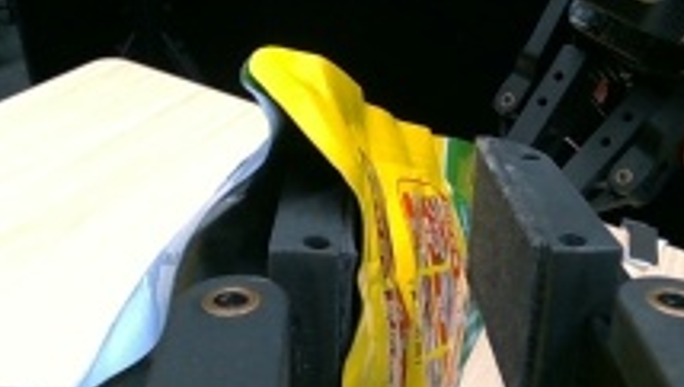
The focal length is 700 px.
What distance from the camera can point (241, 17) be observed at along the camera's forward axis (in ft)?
4.66

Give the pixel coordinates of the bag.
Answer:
[394,279]

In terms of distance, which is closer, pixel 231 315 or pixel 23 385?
pixel 231 315

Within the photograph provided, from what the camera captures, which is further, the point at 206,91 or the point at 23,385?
the point at 206,91

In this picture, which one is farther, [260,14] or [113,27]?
[113,27]

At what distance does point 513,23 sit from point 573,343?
3.820ft

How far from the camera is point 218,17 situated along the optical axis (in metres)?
1.45

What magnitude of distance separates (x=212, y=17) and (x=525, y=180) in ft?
4.71

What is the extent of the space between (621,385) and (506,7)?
1.17 metres

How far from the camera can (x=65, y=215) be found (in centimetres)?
50.1

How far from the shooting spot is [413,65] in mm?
1296

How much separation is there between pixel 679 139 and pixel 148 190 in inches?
16.33

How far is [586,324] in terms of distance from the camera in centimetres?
8.0

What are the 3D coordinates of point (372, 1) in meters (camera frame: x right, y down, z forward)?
(0.057, -0.351, 1.271)

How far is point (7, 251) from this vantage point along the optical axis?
466 mm

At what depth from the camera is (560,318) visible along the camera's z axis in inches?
3.17

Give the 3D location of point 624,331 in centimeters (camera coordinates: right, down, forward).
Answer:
(2.9, 1.4, 7.1)

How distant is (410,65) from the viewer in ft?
4.27
